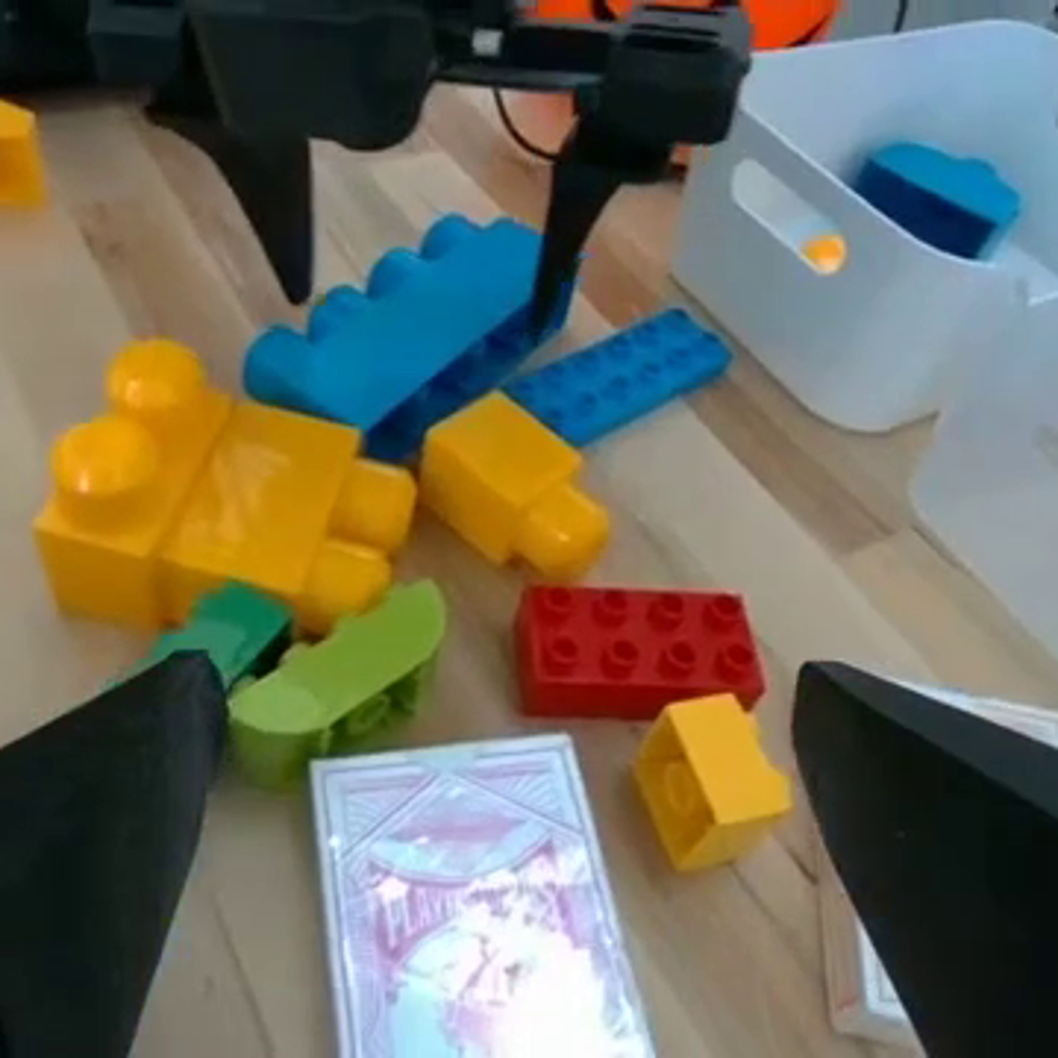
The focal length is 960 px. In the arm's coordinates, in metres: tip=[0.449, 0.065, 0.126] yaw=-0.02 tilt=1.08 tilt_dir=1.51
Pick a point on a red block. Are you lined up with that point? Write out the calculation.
Red block: at (627, 650)
Spot straight below the gripper: (422, 999)
Gap right in the picture ≈ 0.055 m
Gap up in the picture ≈ 0.089 m
Picture right, in the arm's axes = (cos(yaw), sin(yaw)) = (cos(-0.02), sin(-0.02)) = (1.000, -0.020)
Picture up, in the arm's axes = (-sin(yaw), cos(yaw)) = (0.020, 1.000)
Move = gap right × picture right + gap up × picture up = 0.055 × (1.000, -0.020) + 0.089 × (0.020, 1.000) = (0.057, 0.088) m
New position = tip + move = (0.449, 0.065) + (0.057, 0.088) = (0.506, 0.153) m
Length of the move = √(0.057² + 0.088²) = 0.105 m
Lined up (within 0.02 m)? 0.105 ≥ 0.02, so no
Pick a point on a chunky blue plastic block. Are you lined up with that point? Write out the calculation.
Chunky blue plastic block: at (592, 392)
Spot straight below the gripper: (422, 999)
Gap right in the picture ≈ 0.059 m
Gap up in the picture ≈ 0.199 m
Picture right, in the arm's axes = (cos(yaw), sin(yaw)) = (cos(-0.02), sin(-0.02)) = (1.000, -0.020)
Picture up, in the arm's axes = (-sin(yaw), cos(yaw)) = (0.020, 1.000)
Move = gap right × picture right + gap up × picture up = 0.059 × (1.000, -0.020) + 0.199 × (0.020, 1.000) = (0.063, 0.198) m
New position = tip + move = (0.449, 0.065) + (0.063, 0.198) = (0.512, 0.263) m
Length of the move = √(0.063² + 0.198²) = 0.208 m
Lined up (within 0.02 m)? 0.208 ≥ 0.02, so no
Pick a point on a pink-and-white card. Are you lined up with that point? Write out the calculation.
Pink-and-white card: at (474, 936)
Spot straight below the gripper: (422, 999)
Gap right in the picture ≈ 0.012 m
Gap up in the picture ≈ 0.014 m
Picture right, in the arm's axes = (cos(yaw), sin(yaw)) = (cos(-0.02), sin(-0.02)) = (1.000, -0.020)
Picture up, in the arm's axes = (-sin(yaw), cos(yaw)) = (0.020, 1.000)
Move = gap right × picture right + gap up × picture up = 0.012 × (1.000, -0.020) + 0.014 × (0.020, 1.000) = (0.012, 0.014) m
New position = tip + move = (0.449, 0.065) + (0.012, 0.014) = (0.461, 0.079) m
Length of the move = √(0.012² + 0.014²) = 0.018 m
Lined up (within 0.02 m)? 0.018 < 0.02, so yes
